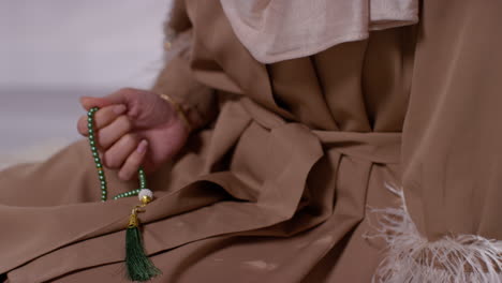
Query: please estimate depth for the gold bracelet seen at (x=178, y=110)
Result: Roughly 36.4 inches.
